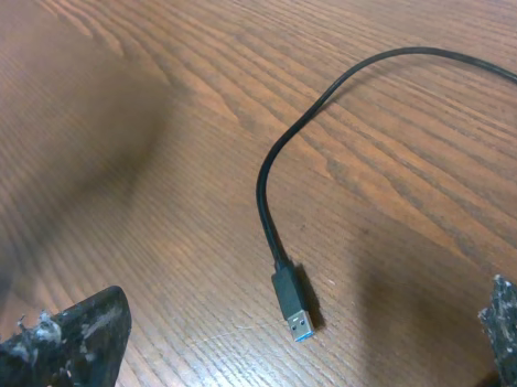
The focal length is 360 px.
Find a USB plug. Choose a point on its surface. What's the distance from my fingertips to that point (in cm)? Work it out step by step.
Where the fingertips would meet: at (300, 328), depth ~ 9.5 cm
USB plug: at (286, 280), depth ~ 19.9 cm
Ahead = object depth - fingertip depth = 19.9 - 9.5 = 10.4 cm
Right of the fingertips ~ -0.8 cm
Down from the fingertips ~ 1.2 cm
Distance = sqrt(ahead**2 + right**2 + down**2) = sqrt(10.4**2 + (-0.8)**2 + 1.2**2) = 10.5 cm
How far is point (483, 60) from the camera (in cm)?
24.3
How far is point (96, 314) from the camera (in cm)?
7.7
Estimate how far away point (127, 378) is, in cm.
20.5
